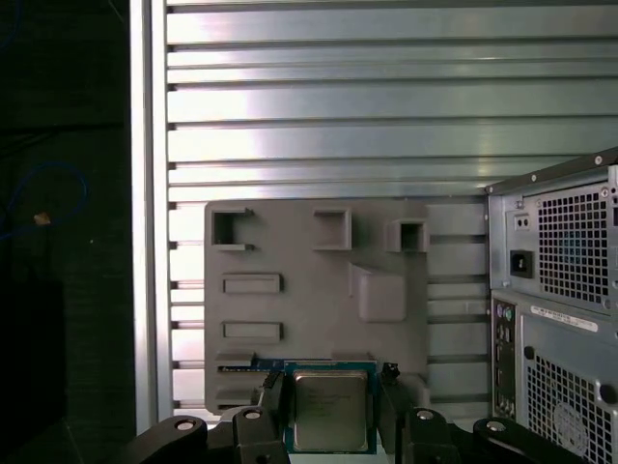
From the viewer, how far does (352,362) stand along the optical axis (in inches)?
6.26

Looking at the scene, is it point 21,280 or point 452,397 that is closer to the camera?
point 452,397

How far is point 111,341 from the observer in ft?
4.042

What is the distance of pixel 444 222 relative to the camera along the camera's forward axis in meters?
0.384

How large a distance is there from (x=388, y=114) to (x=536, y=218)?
0.168 meters

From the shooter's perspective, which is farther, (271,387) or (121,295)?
(121,295)

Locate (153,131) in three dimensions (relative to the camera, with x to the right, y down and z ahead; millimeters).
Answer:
(-158, -107, 389)

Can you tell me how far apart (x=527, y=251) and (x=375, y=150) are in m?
0.168

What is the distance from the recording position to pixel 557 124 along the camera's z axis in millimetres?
383

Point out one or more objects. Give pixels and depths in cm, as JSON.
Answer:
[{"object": "cpu", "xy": [329, 412], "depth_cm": 15.2}, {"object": "grey moulded tray", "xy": [319, 290], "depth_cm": 37.7}]

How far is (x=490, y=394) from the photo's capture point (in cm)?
38.2

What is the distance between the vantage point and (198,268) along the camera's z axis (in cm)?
38.5

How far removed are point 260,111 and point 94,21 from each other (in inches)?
48.18

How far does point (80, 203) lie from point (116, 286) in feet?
0.974

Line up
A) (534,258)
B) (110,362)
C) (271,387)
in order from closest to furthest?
(271,387) → (534,258) → (110,362)

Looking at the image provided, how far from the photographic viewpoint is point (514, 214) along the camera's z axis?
1.165ft

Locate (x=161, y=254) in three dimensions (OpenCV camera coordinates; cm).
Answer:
(-14.7, 1.8, 38.6)

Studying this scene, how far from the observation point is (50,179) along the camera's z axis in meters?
1.244
